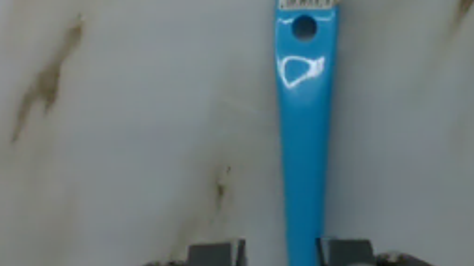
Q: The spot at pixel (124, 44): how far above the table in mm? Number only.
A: 0
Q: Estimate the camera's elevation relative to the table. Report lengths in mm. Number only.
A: 316
